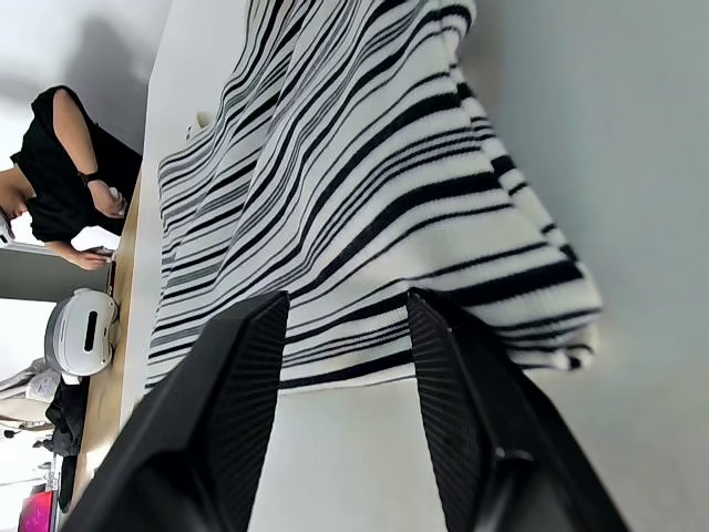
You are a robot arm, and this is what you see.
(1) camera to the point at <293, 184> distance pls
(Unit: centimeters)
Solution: The range from the camera to the point at <293, 184> is 16.1 cm.
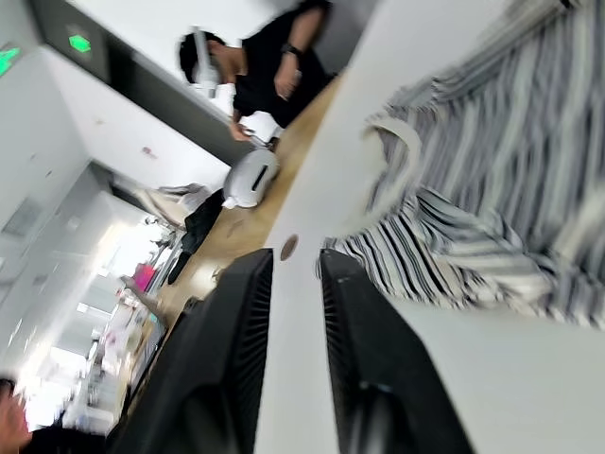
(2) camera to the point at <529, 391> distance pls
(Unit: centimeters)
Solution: The range from the camera to the point at <529, 391> is 13.7 cm.
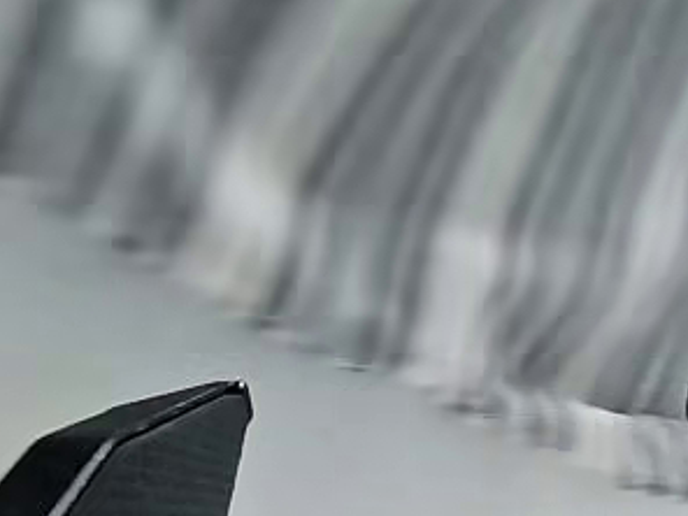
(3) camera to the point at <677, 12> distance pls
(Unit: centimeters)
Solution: The range from the camera to the point at <677, 12> is 16.5 cm.
